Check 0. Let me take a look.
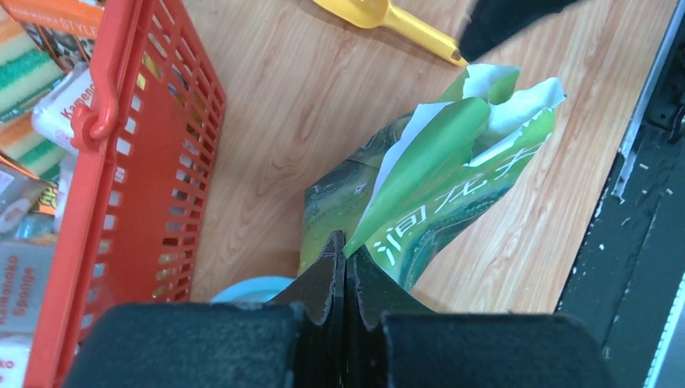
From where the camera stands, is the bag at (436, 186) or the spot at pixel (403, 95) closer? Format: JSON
{"result": "bag at (436, 186)"}

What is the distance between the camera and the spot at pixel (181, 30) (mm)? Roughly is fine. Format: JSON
{"result_mm": 278}

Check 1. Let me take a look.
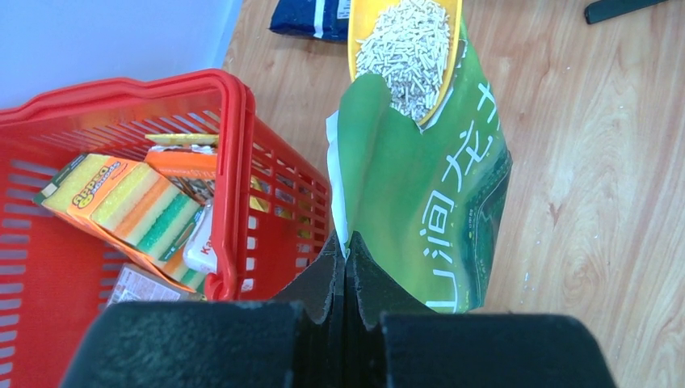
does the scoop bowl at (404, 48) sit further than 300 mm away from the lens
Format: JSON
{"result": false}

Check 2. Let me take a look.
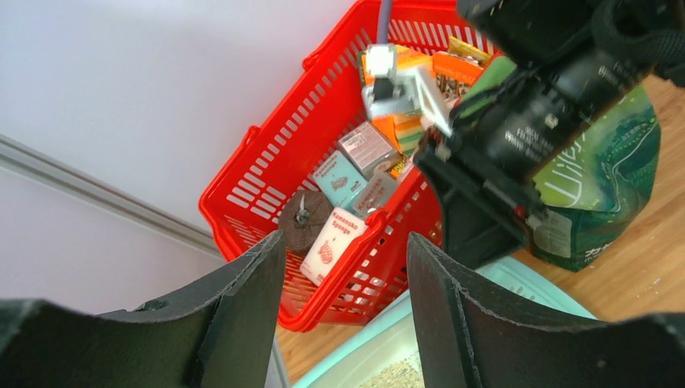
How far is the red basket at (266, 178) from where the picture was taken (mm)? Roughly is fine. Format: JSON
{"result_mm": 605}

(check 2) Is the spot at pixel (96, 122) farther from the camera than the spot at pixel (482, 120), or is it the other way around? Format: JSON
{"result": "spot at pixel (96, 122)"}

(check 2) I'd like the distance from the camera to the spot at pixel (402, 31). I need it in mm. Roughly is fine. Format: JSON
{"result_mm": 569}

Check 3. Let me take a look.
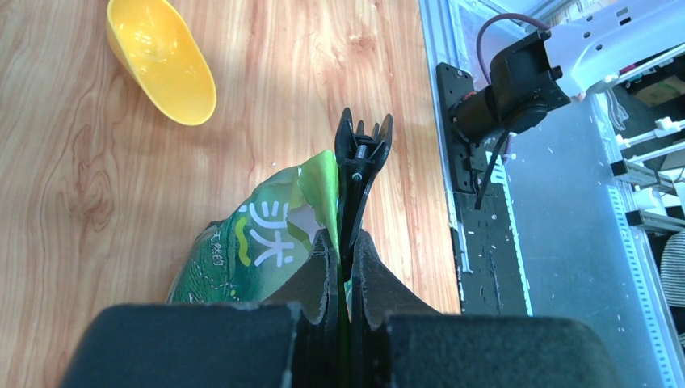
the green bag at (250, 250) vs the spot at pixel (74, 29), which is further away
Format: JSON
{"result": "spot at pixel (74, 29)"}

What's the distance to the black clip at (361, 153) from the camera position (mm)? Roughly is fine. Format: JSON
{"result_mm": 149}

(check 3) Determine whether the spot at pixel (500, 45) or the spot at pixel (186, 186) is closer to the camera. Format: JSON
{"result": "spot at pixel (186, 186)"}

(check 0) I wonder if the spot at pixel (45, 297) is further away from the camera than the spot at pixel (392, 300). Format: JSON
{"result": true}

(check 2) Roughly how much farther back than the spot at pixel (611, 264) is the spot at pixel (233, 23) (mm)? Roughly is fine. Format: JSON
{"result_mm": 101}

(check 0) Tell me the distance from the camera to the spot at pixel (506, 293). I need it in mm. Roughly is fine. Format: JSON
{"result_mm": 409}

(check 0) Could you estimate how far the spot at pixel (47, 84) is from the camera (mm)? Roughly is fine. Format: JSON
{"result_mm": 297}

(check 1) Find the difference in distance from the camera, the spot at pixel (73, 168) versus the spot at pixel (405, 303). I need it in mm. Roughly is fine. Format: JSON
{"result_mm": 301}

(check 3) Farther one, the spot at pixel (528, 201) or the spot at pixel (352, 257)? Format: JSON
{"result": "spot at pixel (528, 201)"}

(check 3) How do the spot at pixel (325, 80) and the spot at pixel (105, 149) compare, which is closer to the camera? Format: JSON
{"result": "spot at pixel (105, 149)"}

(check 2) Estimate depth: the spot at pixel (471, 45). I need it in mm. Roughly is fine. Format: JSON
{"result_mm": 479}

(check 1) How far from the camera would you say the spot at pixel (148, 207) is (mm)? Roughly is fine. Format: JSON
{"result_mm": 342}

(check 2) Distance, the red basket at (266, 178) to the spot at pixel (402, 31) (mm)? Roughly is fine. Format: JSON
{"result_mm": 333}

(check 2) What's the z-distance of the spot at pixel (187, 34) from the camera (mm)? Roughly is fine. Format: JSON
{"result_mm": 520}

